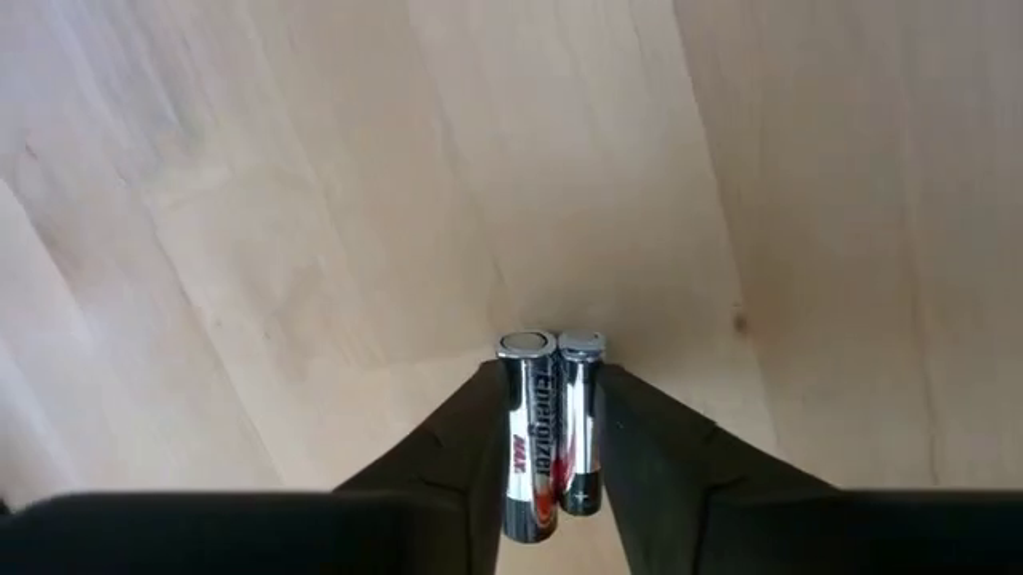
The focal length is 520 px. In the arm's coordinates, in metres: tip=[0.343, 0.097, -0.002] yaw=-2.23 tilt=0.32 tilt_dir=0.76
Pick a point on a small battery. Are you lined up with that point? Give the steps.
Small battery: at (581, 344)
Spot straight below the gripper: (563, 383)
Gap right in the picture: about 0.003 m
Gap up in the picture: about 0.009 m
Picture right, in the arm's axes = (cos(yaw), sin(yaw)) = (cos(-2.23), sin(-2.23)) = (-0.612, -0.790)
Picture up, in the arm's axes = (-sin(yaw), cos(yaw)) = (0.790, -0.612)
Move = gap right * picture right + gap up * picture up = 0.003 * (-0.612, -0.790) + 0.009 * (0.790, -0.612) = (0.005, -0.008) m
Target = tip + move = (0.343, 0.097) + (0.005, -0.008) = (0.348, 0.089) m
Distance to move = sqrt(0.005^2 + (-0.008)^2) = 0.009 m
Lined up (within 0.02 m)? 0.009 < 0.02, so yes
